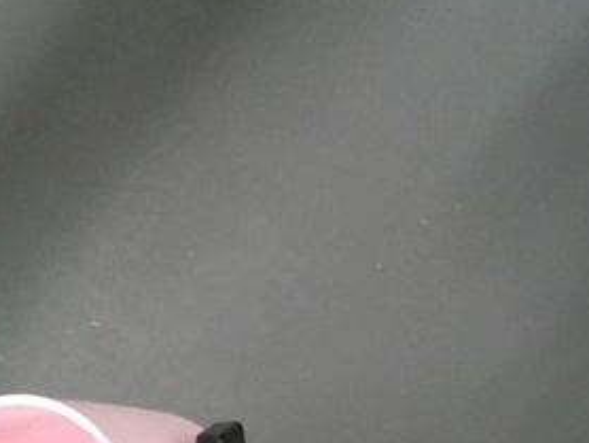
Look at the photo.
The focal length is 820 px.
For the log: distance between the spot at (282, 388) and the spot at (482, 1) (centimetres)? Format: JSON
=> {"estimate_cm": 28.6}
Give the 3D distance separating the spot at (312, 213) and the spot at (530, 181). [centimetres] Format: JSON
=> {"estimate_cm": 14.0}
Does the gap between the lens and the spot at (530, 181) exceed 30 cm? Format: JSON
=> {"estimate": true}
